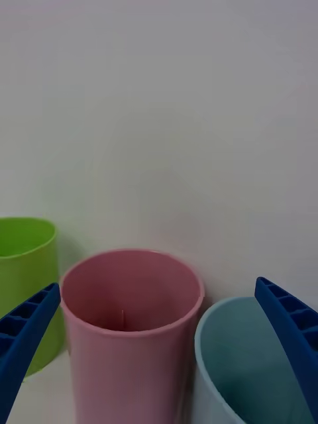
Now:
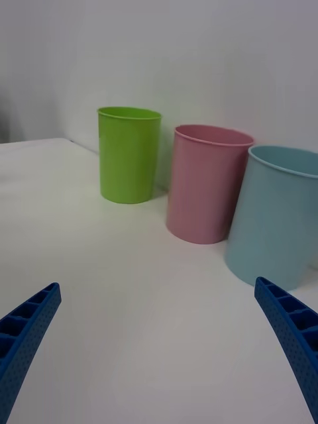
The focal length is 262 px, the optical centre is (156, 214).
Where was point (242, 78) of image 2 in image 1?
[164, 182]
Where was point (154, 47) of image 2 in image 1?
[38, 134]
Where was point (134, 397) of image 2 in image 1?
out of view
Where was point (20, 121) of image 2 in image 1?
out of view
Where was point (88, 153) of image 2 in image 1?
out of view
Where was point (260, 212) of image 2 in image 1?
out of view
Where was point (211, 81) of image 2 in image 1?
[120, 184]
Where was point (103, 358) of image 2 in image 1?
out of view
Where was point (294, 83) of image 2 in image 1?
[244, 194]
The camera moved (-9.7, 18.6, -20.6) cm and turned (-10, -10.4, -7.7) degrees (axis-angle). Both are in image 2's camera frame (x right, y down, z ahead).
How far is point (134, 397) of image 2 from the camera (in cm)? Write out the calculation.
In image 1: out of view, so can't triangulate
Depth by eye ≈ 29.1 cm
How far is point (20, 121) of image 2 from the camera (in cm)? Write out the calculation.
In image 1: out of view, so can't triangulate
Depth by eye ≈ 149.8 cm
